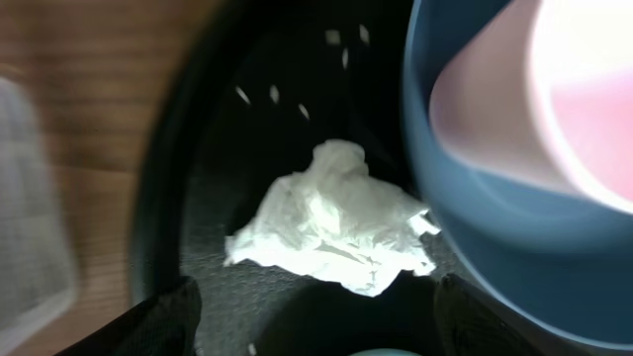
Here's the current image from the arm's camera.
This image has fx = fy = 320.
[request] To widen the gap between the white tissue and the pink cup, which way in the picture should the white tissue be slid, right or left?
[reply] left
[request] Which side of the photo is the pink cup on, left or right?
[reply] right
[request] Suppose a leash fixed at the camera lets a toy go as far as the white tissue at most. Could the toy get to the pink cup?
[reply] yes
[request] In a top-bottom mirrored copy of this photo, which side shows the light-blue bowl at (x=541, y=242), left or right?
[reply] right
